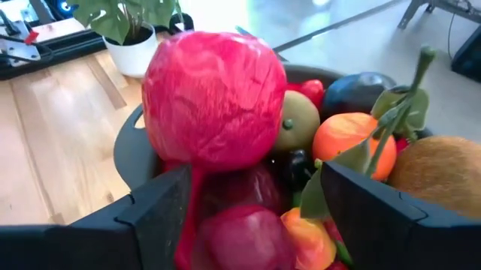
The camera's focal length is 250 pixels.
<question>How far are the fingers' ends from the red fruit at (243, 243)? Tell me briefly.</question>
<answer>That's about 30mm.</answer>
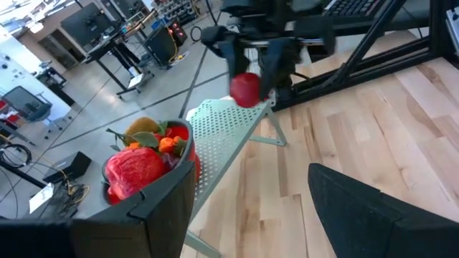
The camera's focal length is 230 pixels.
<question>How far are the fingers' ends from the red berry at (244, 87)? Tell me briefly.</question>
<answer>That's about 206mm.</answer>
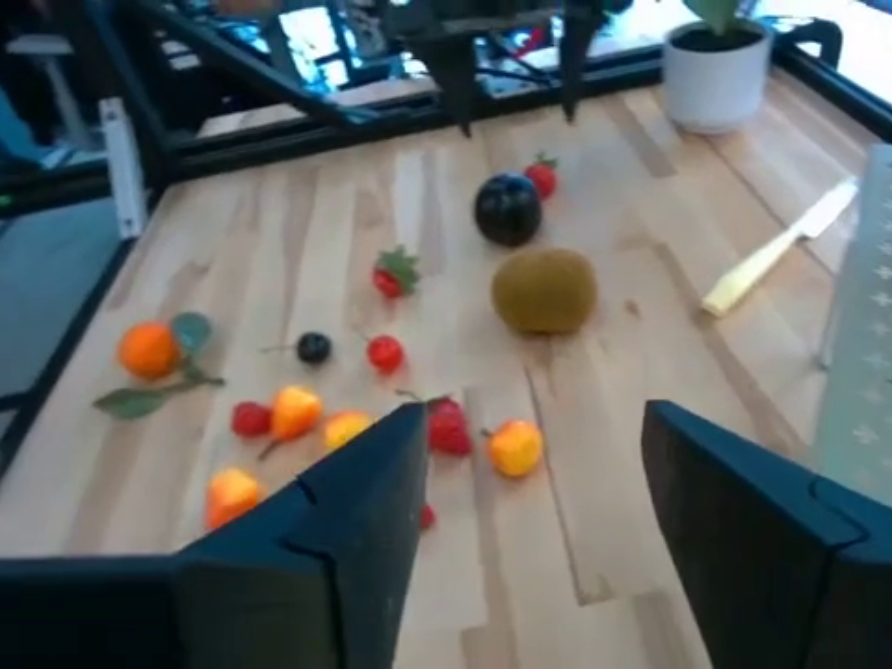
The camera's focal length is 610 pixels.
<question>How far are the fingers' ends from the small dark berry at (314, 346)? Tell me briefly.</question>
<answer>That's about 346mm.</answer>
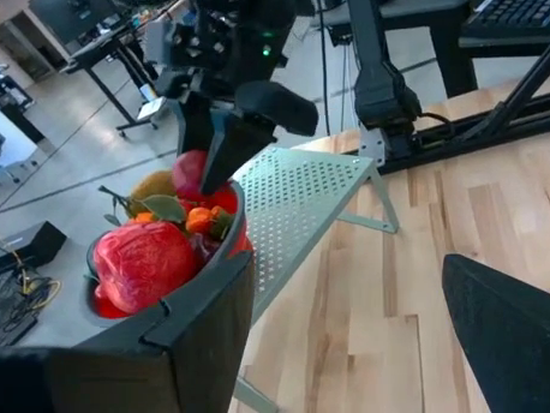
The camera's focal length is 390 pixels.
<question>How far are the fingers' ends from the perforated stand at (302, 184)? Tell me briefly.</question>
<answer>That's about 417mm.</answer>
